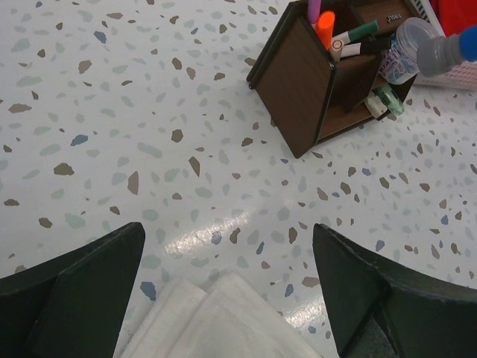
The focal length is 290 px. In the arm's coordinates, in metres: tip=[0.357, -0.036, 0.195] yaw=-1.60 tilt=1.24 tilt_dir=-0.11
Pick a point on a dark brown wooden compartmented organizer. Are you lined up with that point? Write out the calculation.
Dark brown wooden compartmented organizer: pixel (311, 95)
Spot straight below the gripper: (191, 266)
Error right in the picture ≈ 0.113 m
Error up in the picture ≈ 0.180 m
Picture right, in the arm's axes = (cos(yaw), sin(yaw)) = (cos(-1.60), sin(-1.60)) = (-0.029, -1.000)
Picture up, in the arm's axes = (-sin(yaw), cos(yaw)) = (1.000, -0.029)
Move = error right × picture right + error up × picture up = 0.113 × (-0.029, -1.000) + 0.180 × (1.000, -0.029) = (0.177, -0.118) m
New position = tip + move = (0.357, -0.036) + (0.177, -0.118) = (0.534, -0.154) m
Distance to move = √(0.177² + (-0.118)²) = 0.213 m
Lined up (within 0.02 m)? 0.213 ≥ 0.02, so no
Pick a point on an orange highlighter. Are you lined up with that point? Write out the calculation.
Orange highlighter: pixel (323, 27)
Spot straight below the gripper: (191, 266)
Error right in the picture ≈ 0.102 m
Error up in the picture ≈ 0.219 m
Picture right, in the arm's axes = (cos(yaw), sin(yaw)) = (cos(-1.60), sin(-1.60)) = (-0.029, -1.000)
Picture up, in the arm's axes = (-sin(yaw), cos(yaw)) = (1.000, -0.029)
Move = error right × picture right + error up × picture up = 0.102 × (-0.029, -1.000) + 0.219 × (1.000, -0.029) = (0.216, -0.108) m
New position = tip + move = (0.357, -0.036) + (0.216, -0.108) = (0.573, -0.144) m
Distance to move = √(0.216² + (-0.108)²) = 0.241 m
Lined up (within 0.02 m)? 0.241 ≥ 0.02, so no
